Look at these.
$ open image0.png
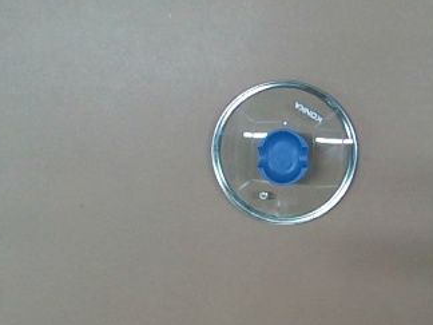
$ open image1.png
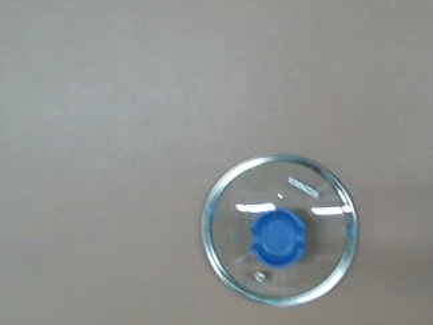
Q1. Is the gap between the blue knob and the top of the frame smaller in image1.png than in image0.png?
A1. No

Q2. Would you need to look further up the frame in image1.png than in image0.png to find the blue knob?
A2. No

